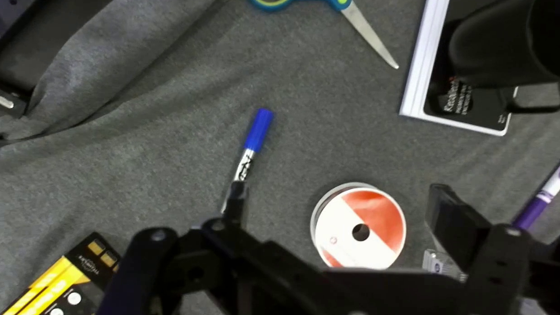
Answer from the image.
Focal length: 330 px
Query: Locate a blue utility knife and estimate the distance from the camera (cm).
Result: I can't see the blue utility knife here.
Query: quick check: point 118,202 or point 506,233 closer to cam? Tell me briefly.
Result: Point 506,233 is nearer.
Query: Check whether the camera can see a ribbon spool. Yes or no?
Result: Yes
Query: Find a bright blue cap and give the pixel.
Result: 259,130
